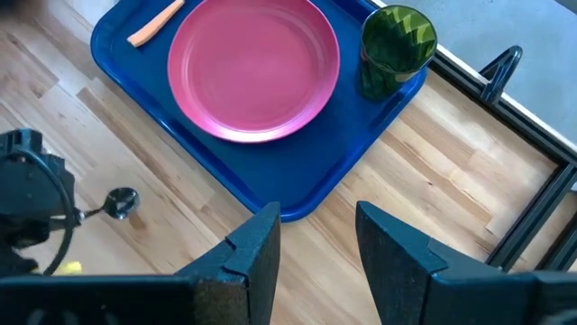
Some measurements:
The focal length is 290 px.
Please verify whether the lens is less than 80 centimeters from the surface at [526, 61].
no
What is the distance between the surface at [503, 220] and the surface at [390, 65], measured point to point?
27.3 centimeters
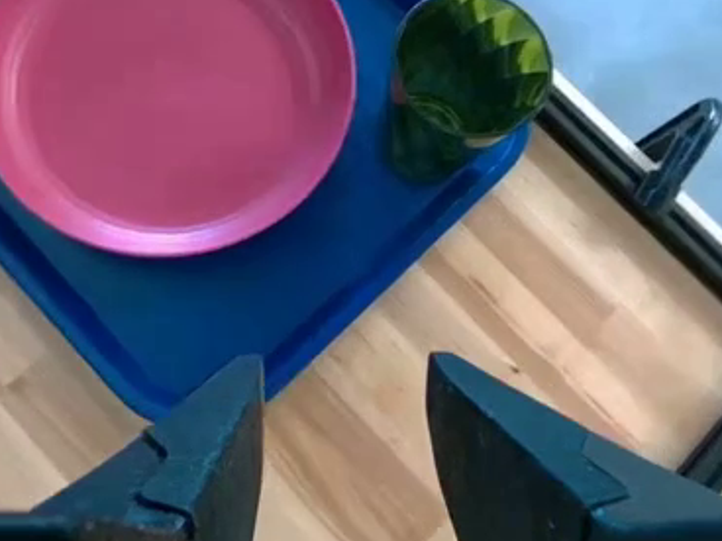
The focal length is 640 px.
Please verify whether the lens is less than 30 centimeters from the surface at [687, 249].
no
What is the distance between the surface at [687, 249] and the surface at [299, 4], measured point to point?
32.3 centimeters
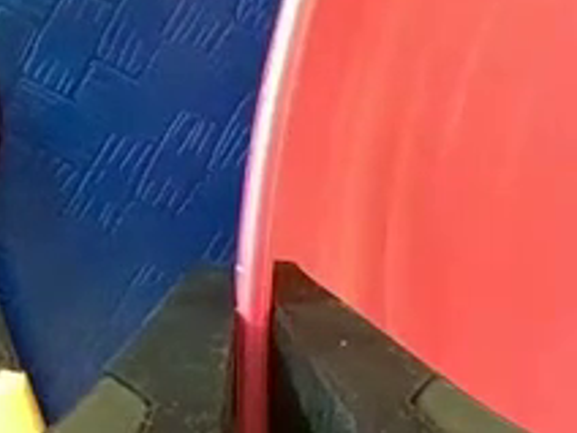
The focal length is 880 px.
Please verify whether the lens is less than 20 centimeters from the surface at [450, 290].
yes
What is the distance between the surface at [153, 254] and the surface at [480, 306], measured point to point?
5.3 centimeters
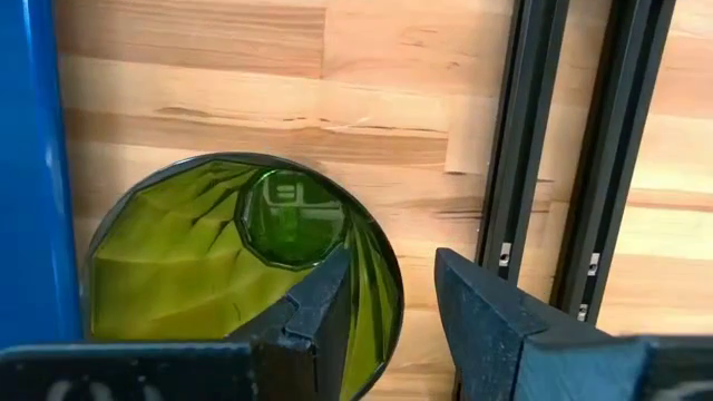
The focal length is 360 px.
Please verify whether the lens is less than 9 centimeters from the surface at [206, 325].
no
What is the distance between the surface at [605, 87] and the surface at [206, 325], measured point to point?
26.0 centimeters
